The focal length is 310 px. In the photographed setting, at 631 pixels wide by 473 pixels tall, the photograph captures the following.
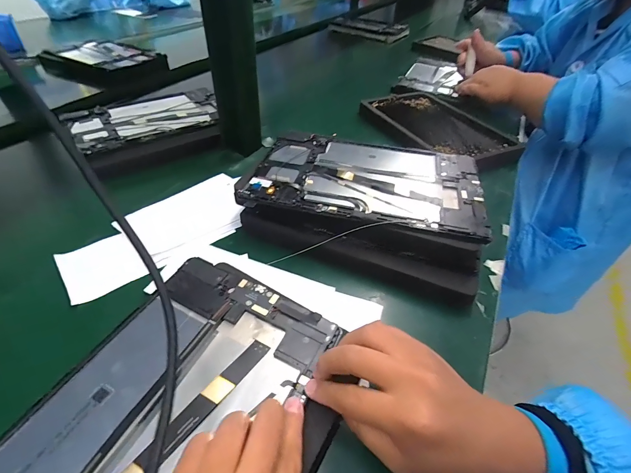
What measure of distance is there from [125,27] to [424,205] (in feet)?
4.671

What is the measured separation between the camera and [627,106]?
1.460 feet

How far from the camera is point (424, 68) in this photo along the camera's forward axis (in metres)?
0.735

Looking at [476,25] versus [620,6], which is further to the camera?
[476,25]

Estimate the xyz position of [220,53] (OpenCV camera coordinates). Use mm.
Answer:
(-109, -212, 363)

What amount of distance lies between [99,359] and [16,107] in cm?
86.8

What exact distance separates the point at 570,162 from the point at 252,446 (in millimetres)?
691

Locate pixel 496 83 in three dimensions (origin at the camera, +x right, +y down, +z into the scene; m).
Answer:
(0.330, -0.280, 0.573)

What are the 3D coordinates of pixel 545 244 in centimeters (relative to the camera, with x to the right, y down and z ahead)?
(44.7, 1.6, 61.2)

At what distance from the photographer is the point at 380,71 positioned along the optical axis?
3.338ft

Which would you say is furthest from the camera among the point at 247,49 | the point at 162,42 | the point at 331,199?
the point at 162,42

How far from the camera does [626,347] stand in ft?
3.576

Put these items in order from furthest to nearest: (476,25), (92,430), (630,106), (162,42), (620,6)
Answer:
(476,25), (162,42), (620,6), (630,106), (92,430)

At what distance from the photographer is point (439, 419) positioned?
163mm

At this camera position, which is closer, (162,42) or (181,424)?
(181,424)

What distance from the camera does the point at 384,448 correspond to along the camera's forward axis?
17.8cm

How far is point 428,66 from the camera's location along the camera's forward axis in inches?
28.97

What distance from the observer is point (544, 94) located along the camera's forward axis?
0.506 m

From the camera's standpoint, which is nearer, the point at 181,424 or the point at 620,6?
the point at 181,424

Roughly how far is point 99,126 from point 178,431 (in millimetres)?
470

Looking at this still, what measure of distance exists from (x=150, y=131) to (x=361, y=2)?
2286 mm

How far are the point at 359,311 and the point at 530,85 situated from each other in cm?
50.3

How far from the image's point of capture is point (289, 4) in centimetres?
173.6
